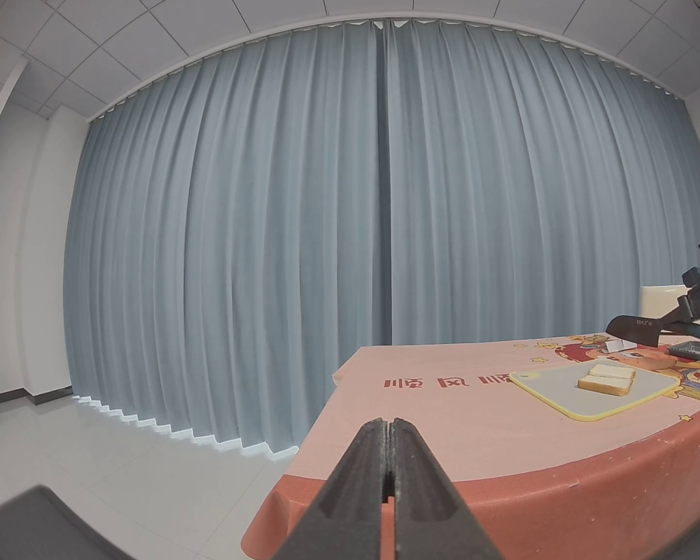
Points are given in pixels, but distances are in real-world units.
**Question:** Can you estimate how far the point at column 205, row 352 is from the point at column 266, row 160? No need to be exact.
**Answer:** 4 feet

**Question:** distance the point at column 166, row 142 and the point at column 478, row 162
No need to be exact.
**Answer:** 7 feet

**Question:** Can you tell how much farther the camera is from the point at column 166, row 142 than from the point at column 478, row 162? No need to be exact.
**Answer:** 1 foot

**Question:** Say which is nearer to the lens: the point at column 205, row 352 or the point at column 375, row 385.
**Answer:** the point at column 375, row 385

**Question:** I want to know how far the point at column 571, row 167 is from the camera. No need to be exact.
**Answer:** 4 feet

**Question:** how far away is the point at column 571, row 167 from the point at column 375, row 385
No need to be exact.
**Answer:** 5 feet

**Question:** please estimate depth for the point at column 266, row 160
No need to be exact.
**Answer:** 4 feet

